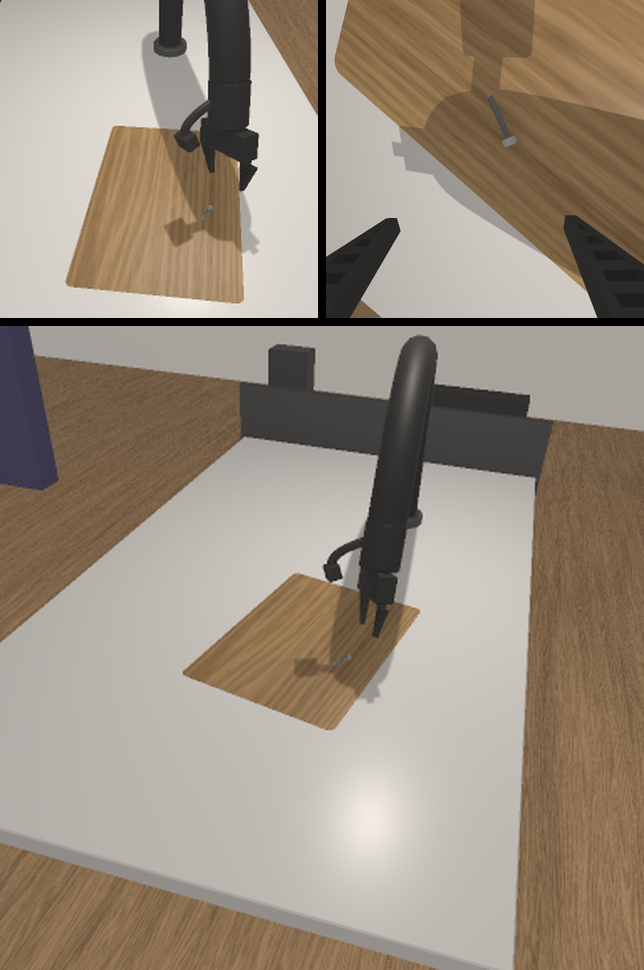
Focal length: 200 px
From this vantage point, how far off is the bolt at column 502, row 121? Report lengths in centimeters. 12.6 centimeters
The bolt at column 502, row 121 from the spot at pixel column 369, row 302, distance? Report lengths in centimeters. 28.5 centimeters
How far does the spot at pixel column 627, row 220 lie from the point of view of this shot? Report lengths in centimeters. 11.6 centimeters
Give me the depth of the spot at pixel column 633, row 208. Report lengths in centimeters. 11.3 centimeters
Find the distance between the spot at pixel column 369, row 302 and the camera. Report lengths in centimeters. 25.9 centimeters
